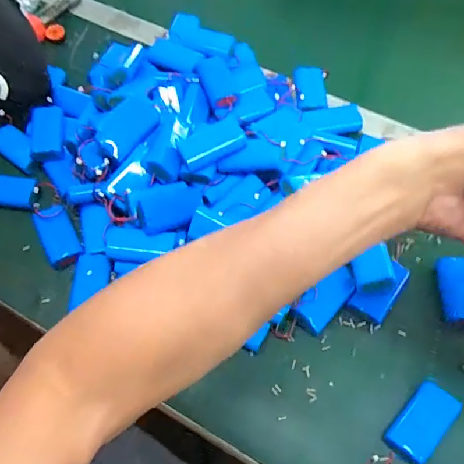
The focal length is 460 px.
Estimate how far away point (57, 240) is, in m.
0.478
